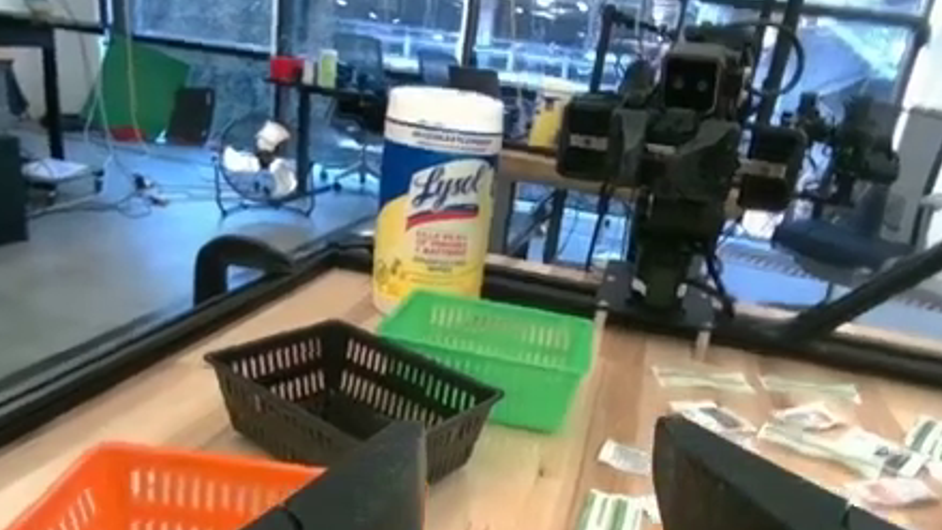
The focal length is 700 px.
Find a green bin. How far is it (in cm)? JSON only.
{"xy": [488, 325], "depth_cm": 60.3}
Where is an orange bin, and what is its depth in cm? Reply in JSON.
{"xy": [144, 505], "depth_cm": 32.7}
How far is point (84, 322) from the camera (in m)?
2.583
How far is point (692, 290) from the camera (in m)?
0.784
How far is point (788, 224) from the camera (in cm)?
349.9
